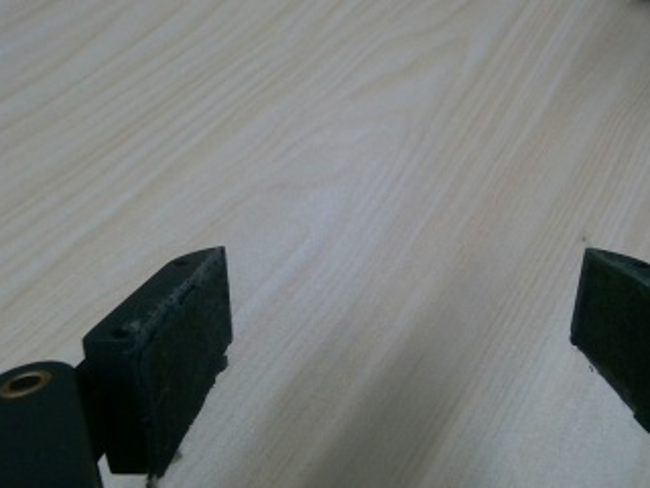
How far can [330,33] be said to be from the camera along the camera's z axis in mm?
207

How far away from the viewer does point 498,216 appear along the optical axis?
0.525ft

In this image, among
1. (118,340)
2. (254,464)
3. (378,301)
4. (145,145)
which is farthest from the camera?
(145,145)

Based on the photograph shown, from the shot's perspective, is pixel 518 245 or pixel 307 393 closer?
pixel 307 393

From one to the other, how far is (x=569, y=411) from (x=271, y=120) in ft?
0.492

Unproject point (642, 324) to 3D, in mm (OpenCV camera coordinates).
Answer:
(56, 14, 73)

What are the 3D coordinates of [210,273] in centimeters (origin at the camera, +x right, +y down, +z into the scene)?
(-2.3, 0.6, 8.9)

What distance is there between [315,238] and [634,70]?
177mm

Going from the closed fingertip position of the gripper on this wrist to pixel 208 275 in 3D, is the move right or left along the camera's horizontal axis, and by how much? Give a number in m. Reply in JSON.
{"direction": "left", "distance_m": 0.043}

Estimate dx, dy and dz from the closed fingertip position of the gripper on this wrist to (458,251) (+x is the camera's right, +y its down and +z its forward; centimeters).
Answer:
(2.7, -0.4, 4.2)

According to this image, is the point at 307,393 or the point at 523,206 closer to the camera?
the point at 307,393

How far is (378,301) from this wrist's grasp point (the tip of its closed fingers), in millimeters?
36

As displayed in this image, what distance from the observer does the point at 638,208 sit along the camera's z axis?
161 millimetres

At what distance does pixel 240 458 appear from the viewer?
0.409ft

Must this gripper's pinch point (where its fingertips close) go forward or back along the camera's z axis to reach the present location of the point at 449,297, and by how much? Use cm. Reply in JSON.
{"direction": "forward", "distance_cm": 3.4}

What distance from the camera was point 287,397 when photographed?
0.433 ft

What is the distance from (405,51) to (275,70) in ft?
0.200

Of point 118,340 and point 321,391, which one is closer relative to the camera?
point 118,340

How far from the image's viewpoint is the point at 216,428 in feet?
0.422

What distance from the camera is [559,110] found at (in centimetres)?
18.5

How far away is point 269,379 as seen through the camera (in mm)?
135

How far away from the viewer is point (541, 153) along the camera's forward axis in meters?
0.174

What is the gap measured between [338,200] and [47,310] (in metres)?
0.101

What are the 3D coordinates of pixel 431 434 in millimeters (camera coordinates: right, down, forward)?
(31, 56, 126)

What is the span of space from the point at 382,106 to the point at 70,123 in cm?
12.6

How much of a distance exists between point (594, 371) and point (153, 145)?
0.177 meters

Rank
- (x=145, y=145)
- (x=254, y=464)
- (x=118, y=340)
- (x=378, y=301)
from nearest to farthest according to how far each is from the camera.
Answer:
1. (x=118, y=340)
2. (x=254, y=464)
3. (x=378, y=301)
4. (x=145, y=145)
